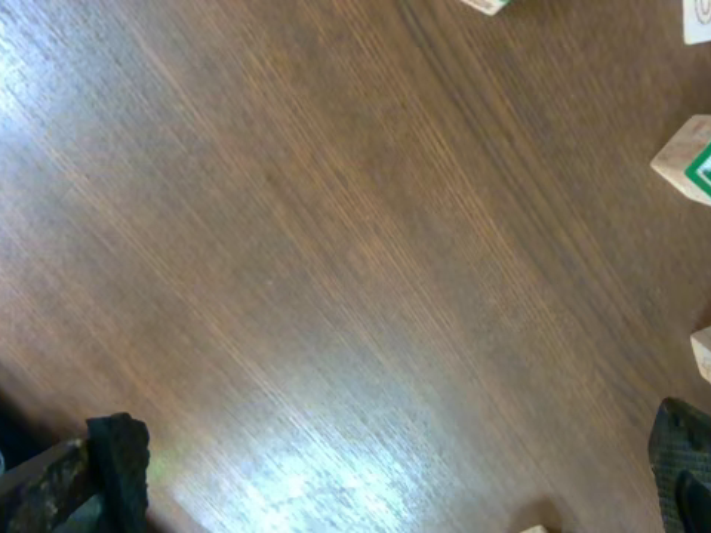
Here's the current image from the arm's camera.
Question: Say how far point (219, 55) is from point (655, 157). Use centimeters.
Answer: 21.9

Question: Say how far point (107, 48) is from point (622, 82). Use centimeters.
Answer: 24.8

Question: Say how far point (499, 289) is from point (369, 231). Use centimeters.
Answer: 7.8

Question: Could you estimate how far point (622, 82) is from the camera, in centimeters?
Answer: 22.0

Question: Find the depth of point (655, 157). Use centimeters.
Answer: 22.9

